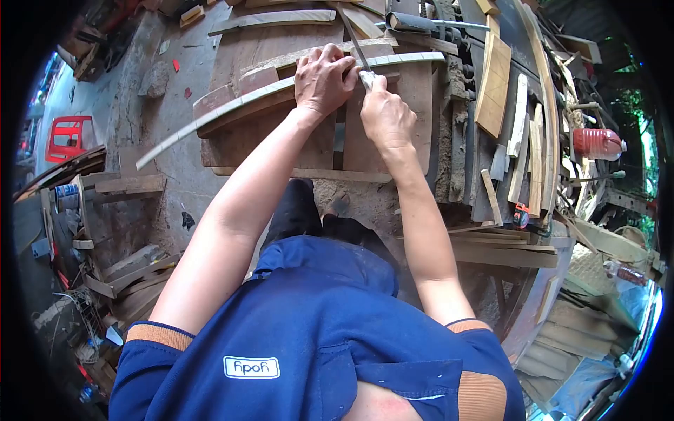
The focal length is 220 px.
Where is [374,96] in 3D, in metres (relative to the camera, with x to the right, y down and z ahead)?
(0.046, -0.171, 0.283)

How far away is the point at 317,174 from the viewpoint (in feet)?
1.296

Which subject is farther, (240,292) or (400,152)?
(400,152)

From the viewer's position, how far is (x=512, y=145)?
44.8 cm

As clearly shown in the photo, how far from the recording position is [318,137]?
38.0 cm

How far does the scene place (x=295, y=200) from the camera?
63.1cm

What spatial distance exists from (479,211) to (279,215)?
54.4 centimetres

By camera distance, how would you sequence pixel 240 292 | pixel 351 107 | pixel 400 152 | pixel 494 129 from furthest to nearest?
pixel 494 129 > pixel 351 107 > pixel 400 152 > pixel 240 292

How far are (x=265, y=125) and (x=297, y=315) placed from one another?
1.141 feet

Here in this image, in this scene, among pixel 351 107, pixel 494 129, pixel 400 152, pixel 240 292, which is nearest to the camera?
pixel 240 292

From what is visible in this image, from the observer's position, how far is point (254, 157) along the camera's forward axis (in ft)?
0.800

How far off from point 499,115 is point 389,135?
404 millimetres

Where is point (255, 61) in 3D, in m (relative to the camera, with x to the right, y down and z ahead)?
(-0.180, -0.310, 0.334)

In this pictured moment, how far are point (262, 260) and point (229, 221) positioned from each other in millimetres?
208

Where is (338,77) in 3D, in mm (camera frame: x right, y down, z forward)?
(-8, -204, 281)

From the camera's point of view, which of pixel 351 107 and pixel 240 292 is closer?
pixel 240 292

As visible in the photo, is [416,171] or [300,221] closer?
[416,171]

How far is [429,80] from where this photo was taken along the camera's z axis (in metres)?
0.364

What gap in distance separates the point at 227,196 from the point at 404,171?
0.220 m

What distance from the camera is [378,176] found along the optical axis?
409 millimetres

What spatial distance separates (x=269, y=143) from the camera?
0.840 ft

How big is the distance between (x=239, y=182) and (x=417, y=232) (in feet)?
0.773

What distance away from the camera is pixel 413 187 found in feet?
0.921
